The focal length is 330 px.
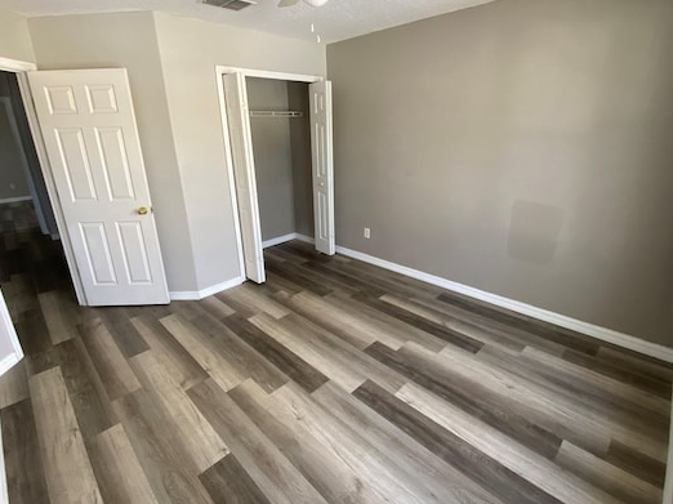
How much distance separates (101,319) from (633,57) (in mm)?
4570

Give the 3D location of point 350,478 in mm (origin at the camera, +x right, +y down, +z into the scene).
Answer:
(62, 1128, 1710)

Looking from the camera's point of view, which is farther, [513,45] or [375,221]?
[375,221]

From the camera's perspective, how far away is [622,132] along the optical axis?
7.56 ft

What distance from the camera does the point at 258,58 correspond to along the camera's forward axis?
127 inches

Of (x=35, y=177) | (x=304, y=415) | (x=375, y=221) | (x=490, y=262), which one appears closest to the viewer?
(x=304, y=415)

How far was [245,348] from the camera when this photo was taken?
2.63 meters

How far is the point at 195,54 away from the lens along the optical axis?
279 centimetres

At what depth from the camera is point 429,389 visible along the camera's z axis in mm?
2252

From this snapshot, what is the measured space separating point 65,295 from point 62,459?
7.26 feet

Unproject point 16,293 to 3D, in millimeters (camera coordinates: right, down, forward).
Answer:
(-3376, 425, 3377)

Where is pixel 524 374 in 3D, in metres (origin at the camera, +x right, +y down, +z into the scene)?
(1.30, 0.84, 2.39)

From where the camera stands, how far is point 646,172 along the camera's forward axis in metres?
2.29

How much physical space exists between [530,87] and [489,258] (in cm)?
147

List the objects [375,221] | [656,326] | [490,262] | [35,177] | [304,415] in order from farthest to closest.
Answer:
[35,177] → [375,221] → [490,262] → [656,326] → [304,415]

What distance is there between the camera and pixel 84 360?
2471 mm

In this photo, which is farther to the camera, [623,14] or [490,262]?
[490,262]

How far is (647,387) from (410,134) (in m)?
2.67

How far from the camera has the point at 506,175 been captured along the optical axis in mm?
2872

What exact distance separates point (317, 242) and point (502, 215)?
2357 millimetres

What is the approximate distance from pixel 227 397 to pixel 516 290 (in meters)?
2.59

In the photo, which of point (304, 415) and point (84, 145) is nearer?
point (304, 415)

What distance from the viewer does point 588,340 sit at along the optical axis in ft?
8.96
